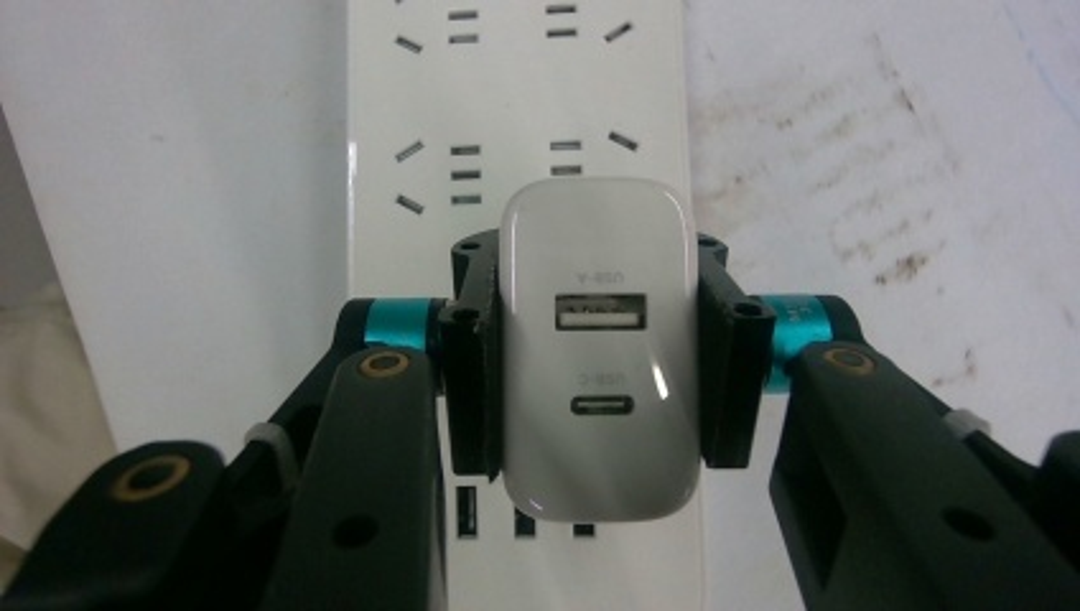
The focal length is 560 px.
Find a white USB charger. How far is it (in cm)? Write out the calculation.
Position in the image: (599, 350)
Opposite edges: (597, 178), (601, 519)
Apparent size = √((601 - 597)² + (519 - 178)²) = 341 px
Real size ≈ 5.8 cm
Depth = focal length × real size / apparent size = 560 × 5.8 / 341 = 9.5 cm
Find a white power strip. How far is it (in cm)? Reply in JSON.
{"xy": [510, 103], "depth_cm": 13.9}
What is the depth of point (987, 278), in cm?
15.9
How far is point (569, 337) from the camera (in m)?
0.093
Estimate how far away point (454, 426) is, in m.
0.088
